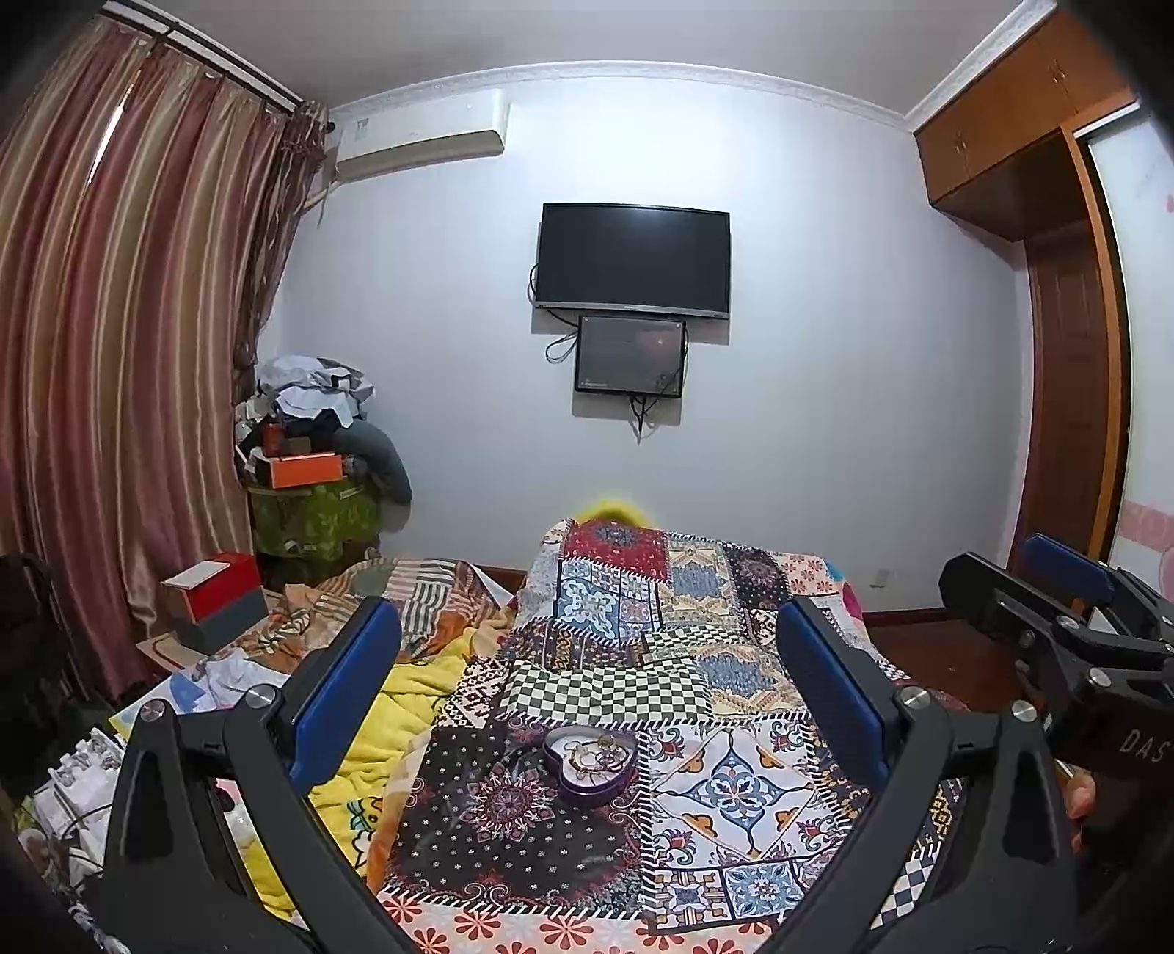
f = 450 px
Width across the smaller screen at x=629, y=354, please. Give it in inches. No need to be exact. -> Approximately 16 inches
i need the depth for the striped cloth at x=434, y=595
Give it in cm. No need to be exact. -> Approximately 114 centimeters
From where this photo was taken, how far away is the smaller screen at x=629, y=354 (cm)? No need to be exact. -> Approximately 160 centimeters
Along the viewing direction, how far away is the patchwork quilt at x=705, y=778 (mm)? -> Approximately 394 millimeters
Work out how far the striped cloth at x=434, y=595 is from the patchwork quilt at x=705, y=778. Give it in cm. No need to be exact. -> Approximately 92 centimeters
